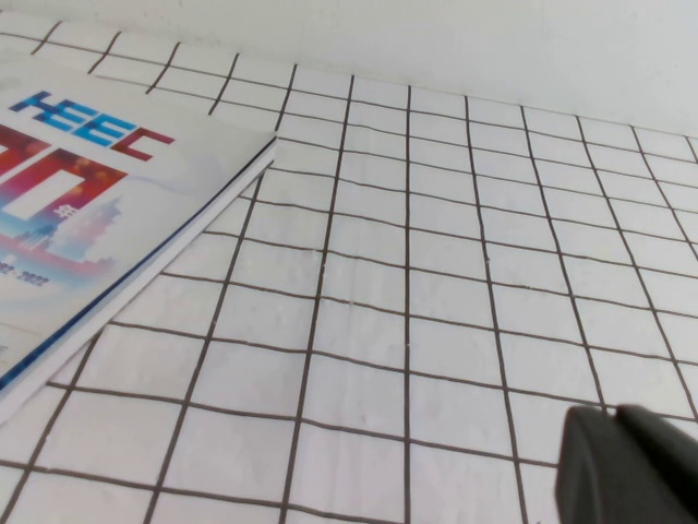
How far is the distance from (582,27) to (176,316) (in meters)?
0.424

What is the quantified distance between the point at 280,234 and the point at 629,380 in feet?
0.696

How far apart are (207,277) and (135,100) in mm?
178

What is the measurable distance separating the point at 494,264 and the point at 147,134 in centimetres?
23.8

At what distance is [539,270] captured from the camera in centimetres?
41.9

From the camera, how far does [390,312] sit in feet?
1.184

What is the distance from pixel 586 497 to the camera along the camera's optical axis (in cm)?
10.1

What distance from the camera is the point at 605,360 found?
1.209 feet

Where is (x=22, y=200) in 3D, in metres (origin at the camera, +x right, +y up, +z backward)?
(-0.173, 0.041, -0.356)

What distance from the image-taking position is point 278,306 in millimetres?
347

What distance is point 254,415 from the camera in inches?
11.47

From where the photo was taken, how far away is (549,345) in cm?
36.8

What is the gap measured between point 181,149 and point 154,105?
59 millimetres

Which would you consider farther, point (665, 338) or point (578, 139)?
point (578, 139)

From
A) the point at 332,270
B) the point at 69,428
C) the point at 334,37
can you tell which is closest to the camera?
the point at 69,428

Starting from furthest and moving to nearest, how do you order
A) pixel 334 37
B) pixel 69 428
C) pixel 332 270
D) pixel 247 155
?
pixel 334 37
pixel 247 155
pixel 332 270
pixel 69 428

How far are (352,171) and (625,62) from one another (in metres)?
0.280

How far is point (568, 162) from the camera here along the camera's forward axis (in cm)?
53.9

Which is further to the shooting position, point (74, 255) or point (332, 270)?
point (332, 270)

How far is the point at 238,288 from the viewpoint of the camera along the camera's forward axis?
35.1 centimetres

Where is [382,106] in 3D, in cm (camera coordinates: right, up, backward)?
(2.9, 14.1, -55.1)

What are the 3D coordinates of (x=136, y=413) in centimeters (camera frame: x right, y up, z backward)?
(-8.9, -5.8, -28.2)

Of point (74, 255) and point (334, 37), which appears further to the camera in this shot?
point (334, 37)
